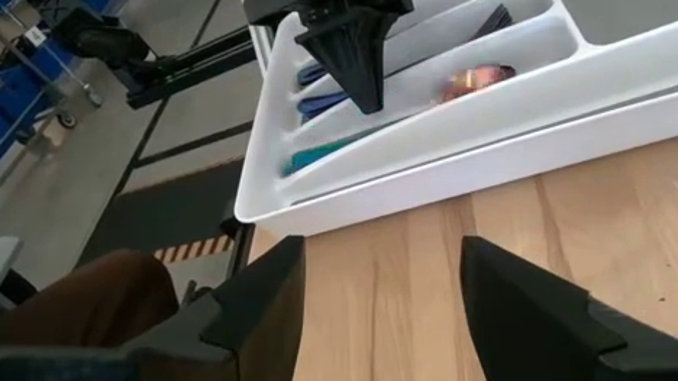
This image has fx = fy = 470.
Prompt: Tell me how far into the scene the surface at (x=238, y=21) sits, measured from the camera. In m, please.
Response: The camera is 3.040 m from the surface at (x=238, y=21).

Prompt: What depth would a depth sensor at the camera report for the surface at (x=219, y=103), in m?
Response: Around 2.456 m.

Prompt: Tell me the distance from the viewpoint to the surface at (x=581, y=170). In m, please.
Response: 0.295 m, roughly.

